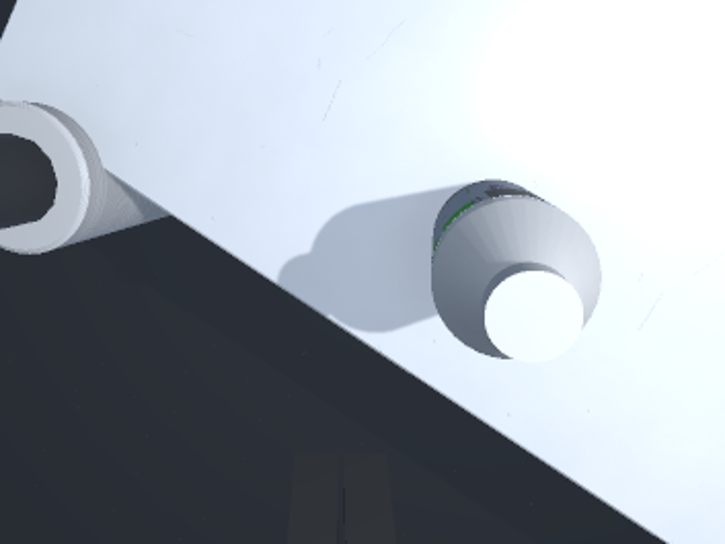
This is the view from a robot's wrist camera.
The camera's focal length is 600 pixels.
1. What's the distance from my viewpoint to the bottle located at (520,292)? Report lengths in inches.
7.4 inches
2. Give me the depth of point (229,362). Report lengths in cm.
132.1 centimetres
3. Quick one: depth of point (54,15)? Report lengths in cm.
34.4 centimetres
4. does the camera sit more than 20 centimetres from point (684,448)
yes
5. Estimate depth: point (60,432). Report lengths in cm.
141.3 centimetres
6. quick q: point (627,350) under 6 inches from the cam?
no
